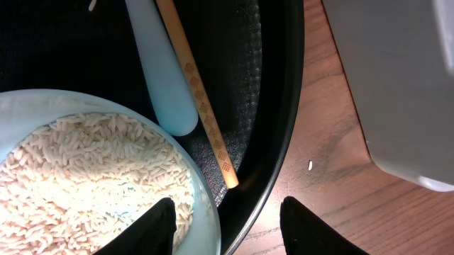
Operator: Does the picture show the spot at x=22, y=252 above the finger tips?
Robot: no
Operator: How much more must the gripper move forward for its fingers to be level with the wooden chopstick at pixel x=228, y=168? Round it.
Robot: roughly 4 cm
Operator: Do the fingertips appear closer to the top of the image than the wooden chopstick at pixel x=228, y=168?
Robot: no
